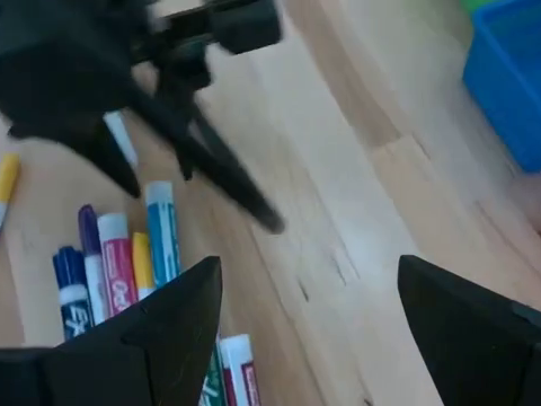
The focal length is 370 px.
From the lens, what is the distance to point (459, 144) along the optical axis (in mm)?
263

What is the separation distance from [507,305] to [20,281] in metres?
0.29

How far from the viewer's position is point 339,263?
9.55 inches

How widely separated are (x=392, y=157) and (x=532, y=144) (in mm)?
85

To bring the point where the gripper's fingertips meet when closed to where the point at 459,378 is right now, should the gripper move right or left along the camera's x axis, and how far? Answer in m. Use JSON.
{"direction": "right", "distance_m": 0.028}

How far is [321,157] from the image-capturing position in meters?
0.27

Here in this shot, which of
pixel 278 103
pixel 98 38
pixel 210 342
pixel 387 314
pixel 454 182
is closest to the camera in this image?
pixel 210 342

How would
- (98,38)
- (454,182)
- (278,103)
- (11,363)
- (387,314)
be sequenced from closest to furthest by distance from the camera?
(11,363)
(98,38)
(387,314)
(454,182)
(278,103)

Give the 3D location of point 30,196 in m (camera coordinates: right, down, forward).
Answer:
(-0.178, -0.005, 0.272)

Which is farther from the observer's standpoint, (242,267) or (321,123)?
(321,123)

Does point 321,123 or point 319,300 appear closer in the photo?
point 319,300

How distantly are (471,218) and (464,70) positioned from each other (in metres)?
0.11

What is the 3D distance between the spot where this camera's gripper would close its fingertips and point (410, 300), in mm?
29

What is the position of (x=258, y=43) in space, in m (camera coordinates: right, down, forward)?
(-0.006, -0.077, 0.176)

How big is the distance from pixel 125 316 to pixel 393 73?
277 millimetres

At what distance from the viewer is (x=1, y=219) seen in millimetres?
263

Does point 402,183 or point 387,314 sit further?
point 402,183

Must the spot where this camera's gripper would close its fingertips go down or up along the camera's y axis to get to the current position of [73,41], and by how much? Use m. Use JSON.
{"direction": "up", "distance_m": 0.070}

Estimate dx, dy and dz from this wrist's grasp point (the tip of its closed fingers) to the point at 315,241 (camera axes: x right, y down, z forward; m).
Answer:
(0.018, 0.007, 0.139)

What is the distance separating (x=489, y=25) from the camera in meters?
0.24

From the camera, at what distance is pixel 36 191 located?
0.27 m

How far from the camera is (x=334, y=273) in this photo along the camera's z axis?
0.790 feet

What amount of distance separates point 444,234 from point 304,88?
0.15 meters

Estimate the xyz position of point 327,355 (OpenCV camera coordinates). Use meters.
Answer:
(0.035, 0.095, 0.226)

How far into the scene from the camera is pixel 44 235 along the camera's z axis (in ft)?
0.86

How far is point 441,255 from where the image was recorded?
9.44 inches

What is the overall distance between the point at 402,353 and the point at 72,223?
0.24m
